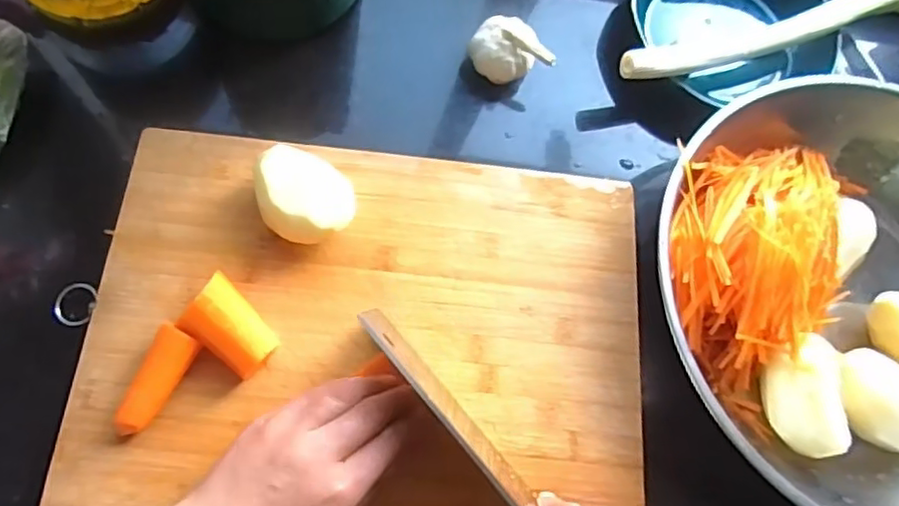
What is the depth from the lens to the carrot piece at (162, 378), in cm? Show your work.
Edge pixels: (182, 331), (121, 435)
Real span parallel to the image plane ≈ 7.6 cm
Span in the image = √((182 - 121)² + (435 - 331)²) = 121 px
Focal length ≈ 620 px
Depth = focal length · real span / span in the image = 620 · 7.6 / 121 = 38.9 cm
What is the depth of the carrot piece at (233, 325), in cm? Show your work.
Edge pixels: (195, 296), (269, 357)
Real span parallel to the image plane ≈ 6.1 cm
Span in the image = √((269 - 195)² + (357 - 296)²) = 96 px
Depth = focal length · real span / span in the image = 620 · 6.1 / 96 = 39.4 cm
